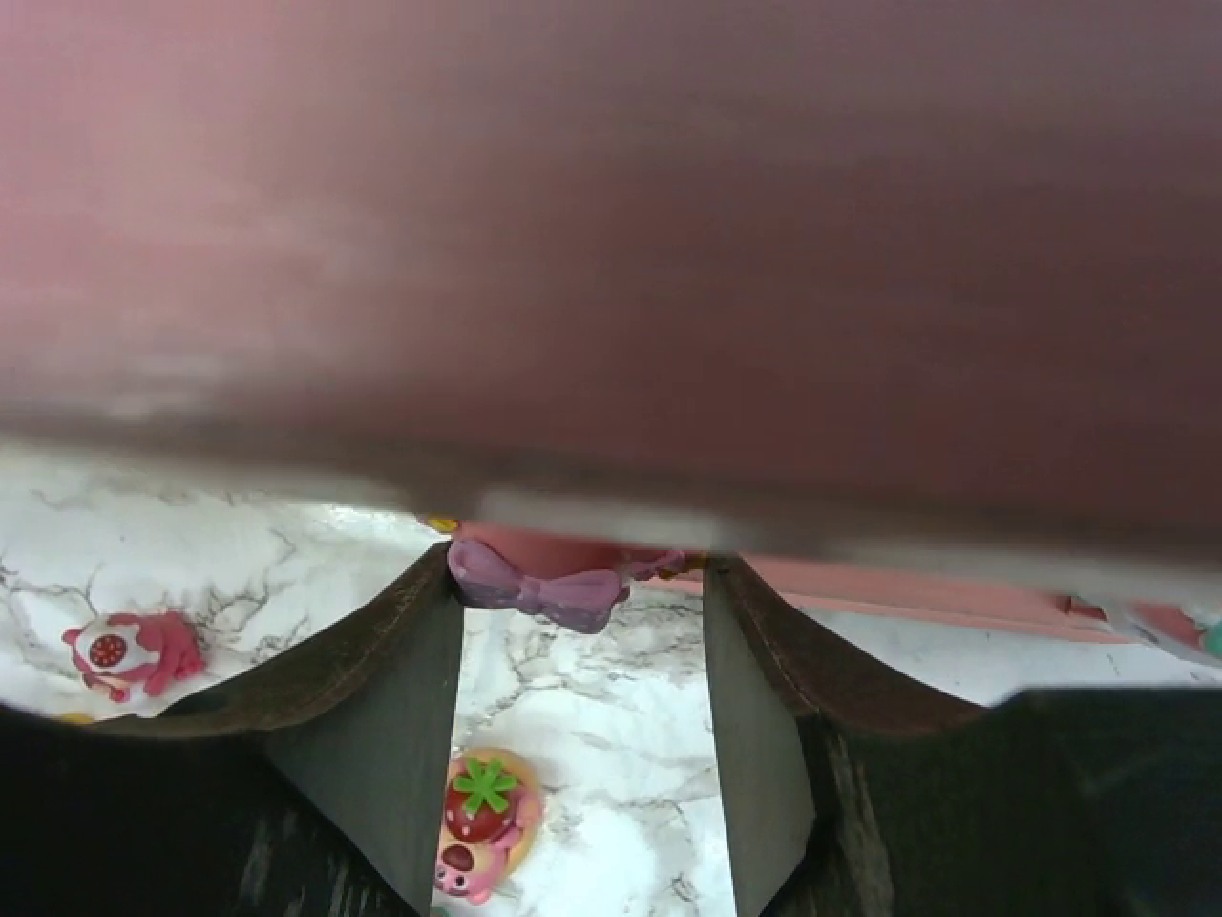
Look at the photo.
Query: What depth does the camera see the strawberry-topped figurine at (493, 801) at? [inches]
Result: It's 12.2 inches away.
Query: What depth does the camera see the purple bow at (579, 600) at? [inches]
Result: It's 5.1 inches away.
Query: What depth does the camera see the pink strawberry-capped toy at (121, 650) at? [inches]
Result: It's 12.5 inches away.
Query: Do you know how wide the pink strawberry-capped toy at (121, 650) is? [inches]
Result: I'd put it at 2.1 inches.
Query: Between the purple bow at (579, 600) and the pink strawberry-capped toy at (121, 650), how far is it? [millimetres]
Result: Roughly 285 millimetres in a straight line.
